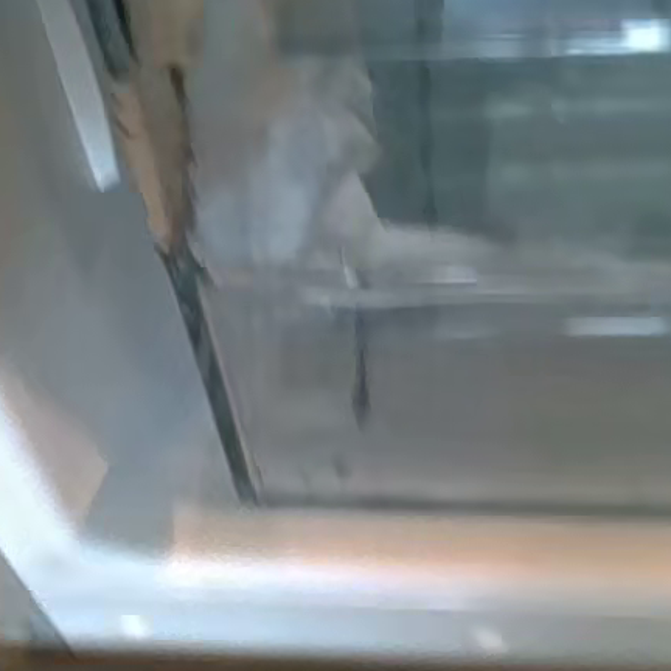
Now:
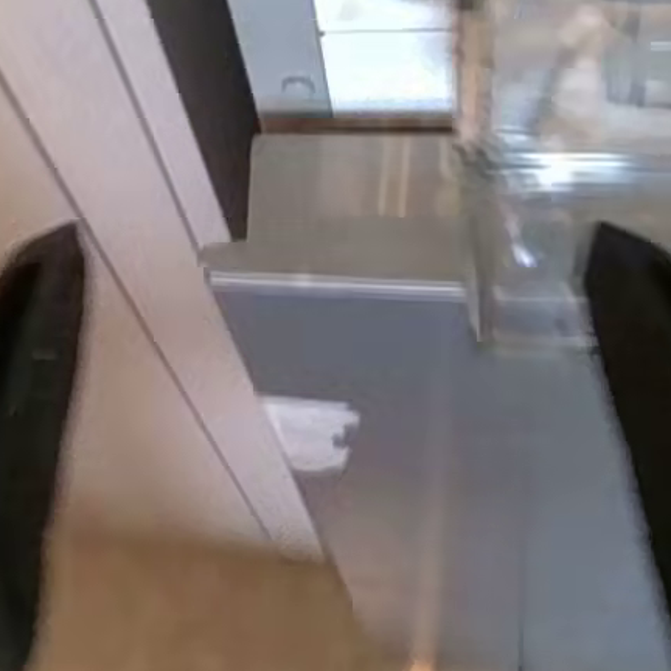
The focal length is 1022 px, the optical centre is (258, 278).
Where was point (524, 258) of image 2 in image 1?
out of view
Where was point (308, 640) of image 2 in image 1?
out of view
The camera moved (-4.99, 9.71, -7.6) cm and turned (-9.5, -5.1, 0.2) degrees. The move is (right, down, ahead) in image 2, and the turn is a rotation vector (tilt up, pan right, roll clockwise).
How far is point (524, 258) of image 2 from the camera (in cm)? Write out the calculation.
In image 1: out of view, so can't triangulate
Depth ≈ 32.2 cm
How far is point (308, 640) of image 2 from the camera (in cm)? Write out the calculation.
In image 1: out of view, so can't triangulate
Depth ≈ 103.0 cm
